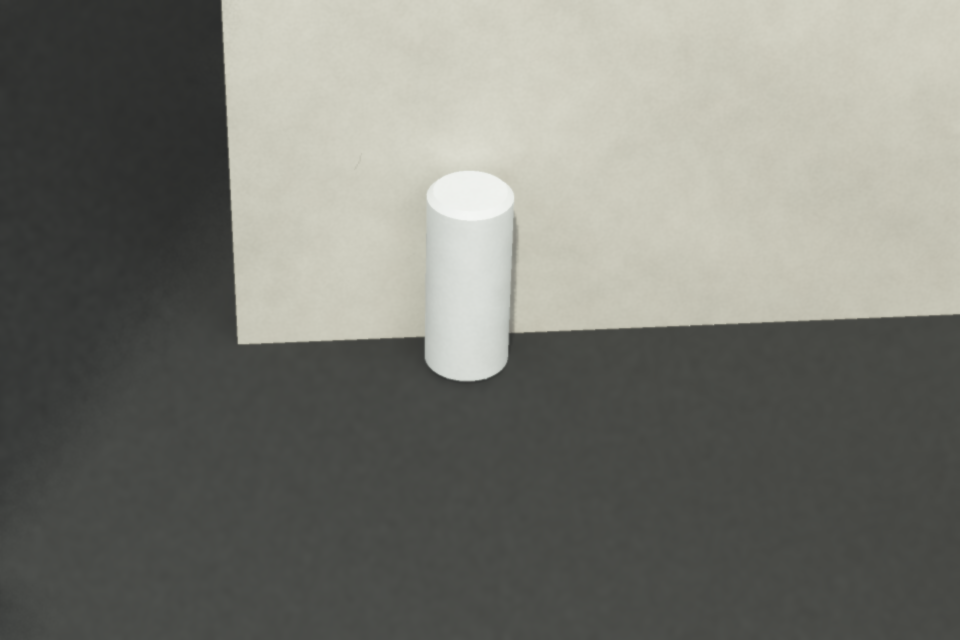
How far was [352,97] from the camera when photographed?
0.47 metres

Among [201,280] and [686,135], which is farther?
[201,280]

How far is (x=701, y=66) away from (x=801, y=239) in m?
0.05

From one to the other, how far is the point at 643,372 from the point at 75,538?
12.9cm

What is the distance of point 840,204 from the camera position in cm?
49.4

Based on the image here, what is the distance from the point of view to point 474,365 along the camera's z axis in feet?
1.60

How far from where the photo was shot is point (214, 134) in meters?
0.57

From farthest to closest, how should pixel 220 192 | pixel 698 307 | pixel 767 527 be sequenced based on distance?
pixel 220 192 > pixel 698 307 > pixel 767 527

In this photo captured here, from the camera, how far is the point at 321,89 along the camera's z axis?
464mm

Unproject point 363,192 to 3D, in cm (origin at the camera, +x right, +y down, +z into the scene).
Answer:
(-2.5, -2.7, 48.0)

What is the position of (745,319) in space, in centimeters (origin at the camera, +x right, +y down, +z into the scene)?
(6.0, 0.0, 51.0)

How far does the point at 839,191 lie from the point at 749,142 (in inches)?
0.98

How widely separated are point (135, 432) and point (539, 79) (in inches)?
4.38

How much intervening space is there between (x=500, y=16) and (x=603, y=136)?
3.7 centimetres

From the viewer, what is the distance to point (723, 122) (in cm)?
47.9

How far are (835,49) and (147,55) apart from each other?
208 mm

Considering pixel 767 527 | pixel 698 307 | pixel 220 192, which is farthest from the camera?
pixel 220 192

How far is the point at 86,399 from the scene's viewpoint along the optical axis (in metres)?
0.48

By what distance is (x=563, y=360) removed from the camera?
49.8cm

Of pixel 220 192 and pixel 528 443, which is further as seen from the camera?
pixel 220 192

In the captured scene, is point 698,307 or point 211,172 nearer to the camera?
point 698,307

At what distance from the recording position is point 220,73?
59.5cm

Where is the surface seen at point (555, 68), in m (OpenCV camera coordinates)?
(0.015, -0.052, 0.467)
